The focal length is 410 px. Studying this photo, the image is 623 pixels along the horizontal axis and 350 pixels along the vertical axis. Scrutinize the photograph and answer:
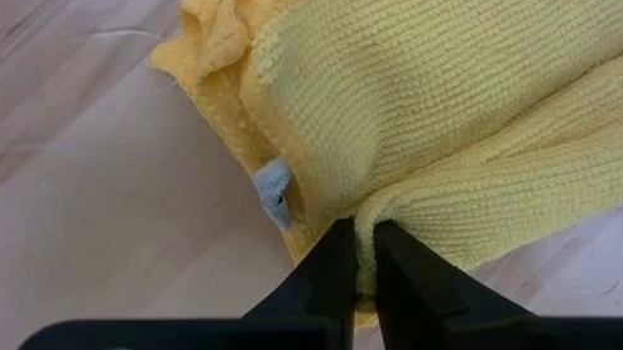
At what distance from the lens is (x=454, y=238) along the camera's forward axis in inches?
4.13

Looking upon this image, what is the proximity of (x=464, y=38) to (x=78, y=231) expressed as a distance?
0.400 ft

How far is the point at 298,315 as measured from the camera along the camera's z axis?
0.195 feet

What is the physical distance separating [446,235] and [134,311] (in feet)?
0.317

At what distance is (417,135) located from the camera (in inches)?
4.23

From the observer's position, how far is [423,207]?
0.101 meters

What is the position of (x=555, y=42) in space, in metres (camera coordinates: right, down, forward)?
(0.068, -0.037, 0.111)

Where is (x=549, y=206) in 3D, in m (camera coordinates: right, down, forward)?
(0.063, 0.008, 0.107)

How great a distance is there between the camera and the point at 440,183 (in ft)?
0.335

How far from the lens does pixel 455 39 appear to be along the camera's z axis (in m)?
0.104

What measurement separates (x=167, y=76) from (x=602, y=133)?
0.405 ft

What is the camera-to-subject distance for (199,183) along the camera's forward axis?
0.124 metres

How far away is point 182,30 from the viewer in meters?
0.114

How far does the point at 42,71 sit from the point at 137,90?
0.083 feet

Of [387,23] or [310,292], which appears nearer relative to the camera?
[310,292]

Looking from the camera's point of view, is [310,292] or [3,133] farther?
[3,133]

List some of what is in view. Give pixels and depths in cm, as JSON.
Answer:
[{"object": "bright yellow microfiber towel", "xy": [469, 99], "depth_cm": 10.7}, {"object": "small white tag", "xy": [277, 192], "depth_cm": 10.3}]
